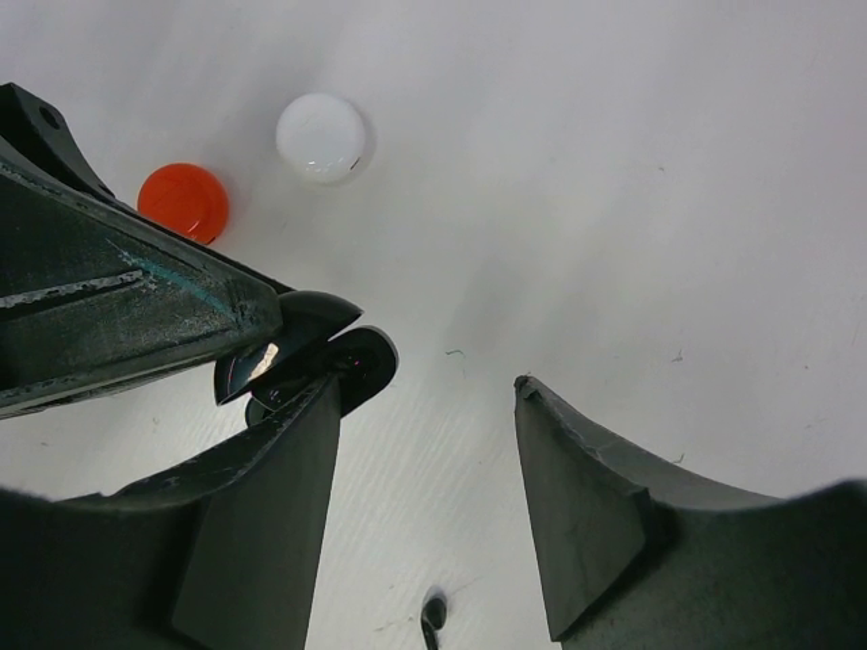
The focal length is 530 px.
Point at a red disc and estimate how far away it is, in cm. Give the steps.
Location: (182, 201)
Endpoints: (147, 178), (228, 219)
Apparent size = √((228 − 147)² + (219 − 178)²) = 91 px
Actual size ≈ 4.7 cm
Depth = focal length × actual size / apparent size = 530 × 4.7 / 91 = 27.4 cm
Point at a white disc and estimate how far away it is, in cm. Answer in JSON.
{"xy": [323, 137], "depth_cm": 28.6}
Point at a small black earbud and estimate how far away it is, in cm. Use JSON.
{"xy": [434, 616], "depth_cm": 29.0}
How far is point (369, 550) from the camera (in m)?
0.297
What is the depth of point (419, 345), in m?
0.299
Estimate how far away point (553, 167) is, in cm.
29.9
